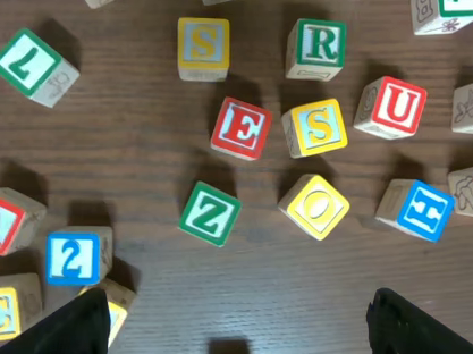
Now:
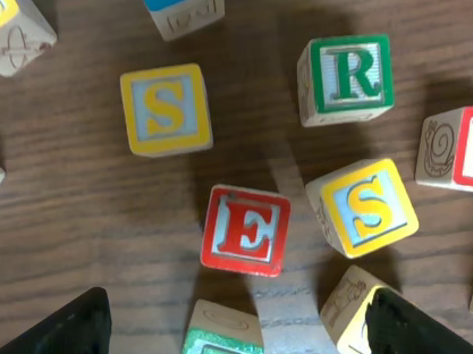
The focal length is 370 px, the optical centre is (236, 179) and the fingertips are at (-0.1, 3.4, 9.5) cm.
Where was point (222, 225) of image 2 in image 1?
[227, 121]
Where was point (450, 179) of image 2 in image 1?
[370, 119]
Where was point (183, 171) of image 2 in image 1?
[202, 94]
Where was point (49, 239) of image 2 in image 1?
[102, 125]
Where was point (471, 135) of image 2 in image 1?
[386, 93]
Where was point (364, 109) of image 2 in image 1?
[325, 66]
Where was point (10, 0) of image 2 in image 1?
out of view
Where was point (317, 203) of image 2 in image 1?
[287, 124]
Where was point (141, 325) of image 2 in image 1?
[157, 193]
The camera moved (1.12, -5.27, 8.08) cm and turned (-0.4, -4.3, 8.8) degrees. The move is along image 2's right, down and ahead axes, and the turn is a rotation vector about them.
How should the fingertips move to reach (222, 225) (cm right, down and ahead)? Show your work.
In image 1: (227, 121)
Lens distortion: small
Corrected for the turn = (227, 121) rotated by (0.4, 4.3, -8.8) degrees = (246, 118)
Shift in y = 118 - 225 = -107 px
Pixels from centre = 118 - 179 = -61 px
Depth = (focal length · move down - pixels from centre · move ahead) / shift = (370 · (-5.27) - (-61) · 8.08) / (-107) = (-1949.9 - (-492.88)) / (-107) = -1457.02 / (-107) = 13.6 cm
Right of the camera = (x - centre x) · depth / focal length = (222 - 236) · 13.6 / 370 = -0.5 cm
Down from the camera = (y - centre y) · depth / focal length = (225 - 179) · 13.6 / 370 = 1.7 cm
From the fingertips = (right, down, depth) - fingertips = (-0.5, 1.7, 13.6) - (-0.1, 3.4, 9.5) = (-0.4, -1.7, 4.1) cm
Between the fingers? no
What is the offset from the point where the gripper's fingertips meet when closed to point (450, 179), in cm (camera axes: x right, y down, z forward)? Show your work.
In image 1: (370, 119)
Lens distortion: small
Corrected for the turn = (370, 119) rotated by (0.4, 4.3, -8.8) degrees = (391, 92)
Shift in y = 92 - 179 = -87 px
Pixels from centre = 92 - 179 = -87 px
Depth = (focal length · move down - pixels from centre · move ahead) / shift = (370 · (-5.27) - (-87) · 8.08) / (-87) = (-1949.9 - (-702.96)) / (-87) = -1246.94 / (-87) = 14.3 cm
Right of the camera = (x - centre x) · depth / focal length = (450 - 236) · 14.3 / 370 = 8.3 cm
Down from the camera = (y - centre y) · depth / focal length = (179 - 179) · 14.3 / 370 = 0.0 cm
From the fingertips = (right, down, depth) - fingertips = (8.3, 0.0, 14.3) - (-0.1, 3.4, 9.5) = (8.4, -3.4, 4.8) cm
Between the fingers? no
